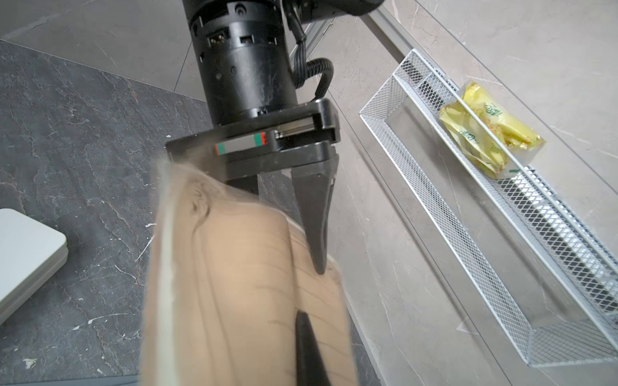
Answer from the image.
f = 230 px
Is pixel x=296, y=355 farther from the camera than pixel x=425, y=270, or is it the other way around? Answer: pixel x=425, y=270
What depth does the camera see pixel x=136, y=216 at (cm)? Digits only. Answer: 35.1
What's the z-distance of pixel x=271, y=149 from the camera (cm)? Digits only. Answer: 11.1
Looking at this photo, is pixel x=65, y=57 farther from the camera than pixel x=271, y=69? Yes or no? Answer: Yes
